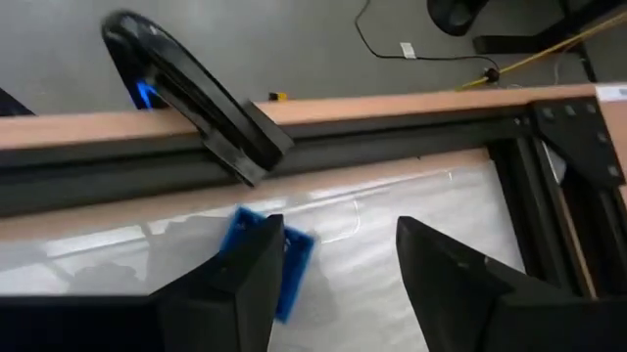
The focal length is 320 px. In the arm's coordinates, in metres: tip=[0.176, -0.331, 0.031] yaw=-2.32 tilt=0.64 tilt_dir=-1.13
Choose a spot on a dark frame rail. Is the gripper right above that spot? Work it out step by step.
Dark frame rail: pixel (293, 160)
Where the gripper would land: (313, 236)
Error right in the image ≈ -0.013 m
Error up in the image ≈ 0.030 m
Image right, in the arm's axes = (cos(yaw), sin(yaw)) = (cos(-2.32), sin(-2.32)) = (-0.681, -0.732)
Image up, in the arm's axes = (-sin(yaw), cos(yaw)) = (0.732, -0.681)
Move = error right × image right + error up × image up = -0.013 × (-0.681, -0.732) + 0.030 × (0.732, -0.681) = (0.031, -0.011) m
New position = tip + move = (0.176, -0.331) + (0.031, -0.011) = (0.207, -0.342) m
Distance to move = √(0.031² + (-0.011)²) = 0.033 m
Lined up (within 0.02 m)? 0.033 ≥ 0.02, so no
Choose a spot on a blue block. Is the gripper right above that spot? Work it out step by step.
Blue block: pixel (296, 261)
Where the gripper would land: (313, 236)
Error right in the image ≈ -0.013 m
Error up in the image ≈ -0.011 m
Image right, in the arm's axes = (cos(yaw), sin(yaw)) = (cos(-2.32), sin(-2.32)) = (-0.681, -0.732)
Image up, in the arm's axes = (-sin(yaw), cos(yaw)) = (0.732, -0.681)
Move = error right × image right + error up × image up = -0.013 × (-0.681, -0.732) + (-0.011) × (0.732, -0.681) = (0.001, 0.017) m
New position = tip + move = (0.176, -0.331) + (0.001, 0.017) = (0.177, -0.314) m
Distance to move = √(0.001² + 0.017²) = 0.017 m
Lined up (within 0.02 m)? 0.017 < 0.02, so yes
